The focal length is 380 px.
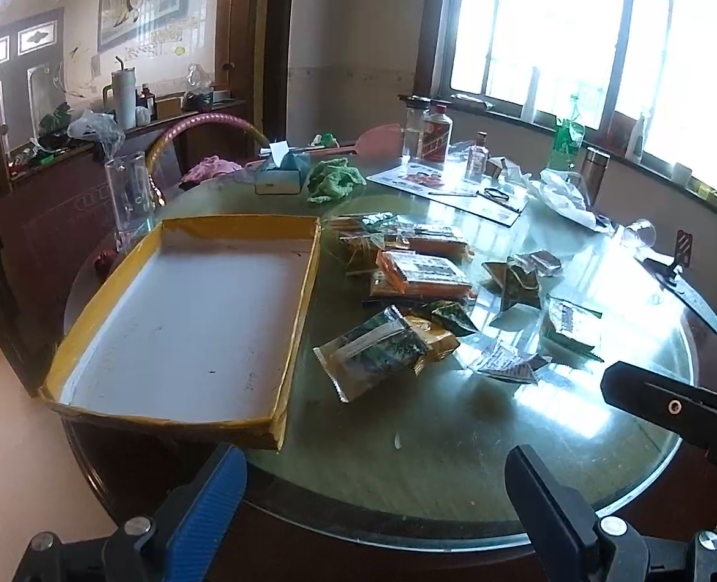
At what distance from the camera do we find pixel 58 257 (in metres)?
1.040

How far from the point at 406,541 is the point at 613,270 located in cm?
60.5

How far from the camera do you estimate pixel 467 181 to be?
836 millimetres

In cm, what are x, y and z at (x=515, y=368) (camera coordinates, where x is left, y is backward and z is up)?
(-13.7, -30.3, -6.4)

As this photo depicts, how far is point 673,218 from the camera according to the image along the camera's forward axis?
4.024 feet

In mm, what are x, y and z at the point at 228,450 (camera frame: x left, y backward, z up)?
(37, -95, -44)

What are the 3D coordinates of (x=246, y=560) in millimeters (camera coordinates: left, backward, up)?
(81, -202, -182)

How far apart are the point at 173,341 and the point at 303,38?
82.12 inches

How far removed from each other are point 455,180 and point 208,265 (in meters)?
0.607

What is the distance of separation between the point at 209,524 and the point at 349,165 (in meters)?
0.863

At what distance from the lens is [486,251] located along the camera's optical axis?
0.555 metres

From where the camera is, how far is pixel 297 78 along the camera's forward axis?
1.864 meters

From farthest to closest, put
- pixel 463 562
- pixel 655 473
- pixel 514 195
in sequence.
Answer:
pixel 514 195 > pixel 655 473 > pixel 463 562

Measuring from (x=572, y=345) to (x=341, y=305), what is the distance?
26.7 centimetres

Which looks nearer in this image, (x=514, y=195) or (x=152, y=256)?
(x=152, y=256)

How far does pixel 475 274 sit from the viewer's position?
0.501 meters

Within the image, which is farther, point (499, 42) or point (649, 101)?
point (499, 42)

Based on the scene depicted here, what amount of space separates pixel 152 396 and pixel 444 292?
30.5cm

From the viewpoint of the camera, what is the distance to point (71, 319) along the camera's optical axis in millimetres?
398

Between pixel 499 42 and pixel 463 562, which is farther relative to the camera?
pixel 499 42

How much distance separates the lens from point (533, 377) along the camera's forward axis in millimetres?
296

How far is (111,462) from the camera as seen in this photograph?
251mm

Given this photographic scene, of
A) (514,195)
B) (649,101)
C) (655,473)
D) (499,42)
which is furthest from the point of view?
(499,42)
